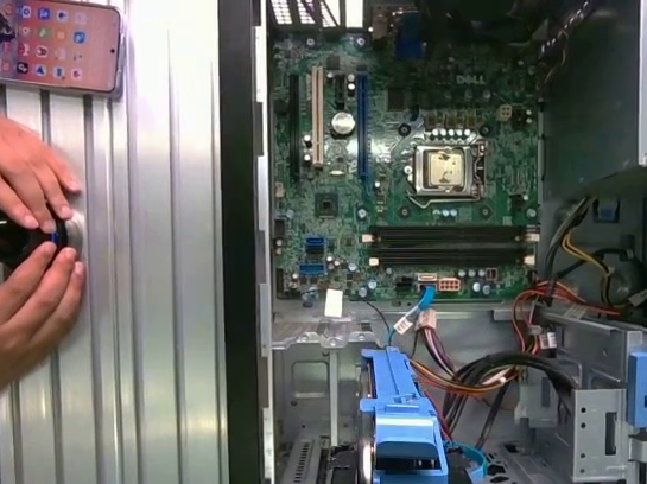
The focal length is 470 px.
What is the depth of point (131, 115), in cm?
43.6
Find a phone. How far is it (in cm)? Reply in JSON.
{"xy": [56, 44], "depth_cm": 41.7}
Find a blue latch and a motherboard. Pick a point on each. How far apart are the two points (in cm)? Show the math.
Blue latch: pixel (410, 473), depth: about 12.5 cm
Motherboard: pixel (405, 166), depth: about 42.6 cm
Difference in the image plane: about 16.3 cm
Depth difference = 42.6 - 12.5 = 30.1 cm
Distance = sqrt(difference in the image plane^2 + depth difference^2) = sqrt(16.3^2 + 30.1^2) = 34.2 cm
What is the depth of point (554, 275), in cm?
40.5
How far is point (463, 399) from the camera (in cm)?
39.6
